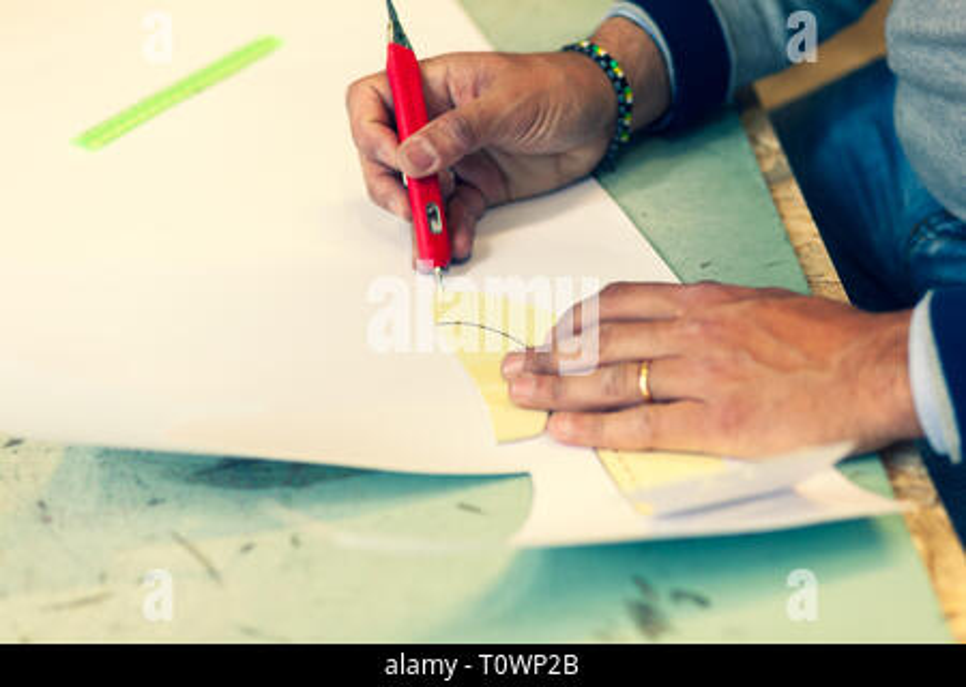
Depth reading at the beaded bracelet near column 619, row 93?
63.4 cm or so.
